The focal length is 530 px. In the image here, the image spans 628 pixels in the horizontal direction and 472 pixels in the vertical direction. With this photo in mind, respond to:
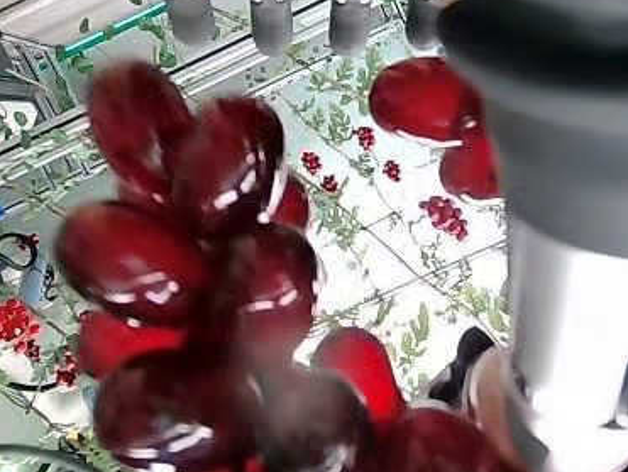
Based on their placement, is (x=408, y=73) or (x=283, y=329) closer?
(x=283, y=329)

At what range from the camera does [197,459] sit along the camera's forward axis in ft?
0.326

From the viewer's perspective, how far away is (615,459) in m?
0.095

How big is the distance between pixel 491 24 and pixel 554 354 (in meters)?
0.052

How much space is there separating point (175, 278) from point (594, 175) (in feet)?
0.243

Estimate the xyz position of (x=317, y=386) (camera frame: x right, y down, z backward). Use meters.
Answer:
(0.001, 0.029, -0.104)

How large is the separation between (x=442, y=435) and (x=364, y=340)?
41mm

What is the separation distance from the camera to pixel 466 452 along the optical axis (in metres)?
0.097

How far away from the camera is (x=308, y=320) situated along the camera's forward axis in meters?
0.113

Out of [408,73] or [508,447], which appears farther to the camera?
[408,73]

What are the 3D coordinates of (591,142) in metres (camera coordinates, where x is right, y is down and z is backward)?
(0.032, -0.011, -0.060)

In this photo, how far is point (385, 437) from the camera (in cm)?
10.3

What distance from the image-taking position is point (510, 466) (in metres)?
0.098

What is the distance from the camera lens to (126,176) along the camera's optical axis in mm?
119

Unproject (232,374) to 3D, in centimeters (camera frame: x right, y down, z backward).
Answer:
(-1.5, 2.6, -10.2)

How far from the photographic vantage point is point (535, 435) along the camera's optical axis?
99mm

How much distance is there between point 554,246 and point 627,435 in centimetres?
4.0

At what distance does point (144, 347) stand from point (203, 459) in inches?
0.95

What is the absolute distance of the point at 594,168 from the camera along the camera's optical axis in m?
0.063
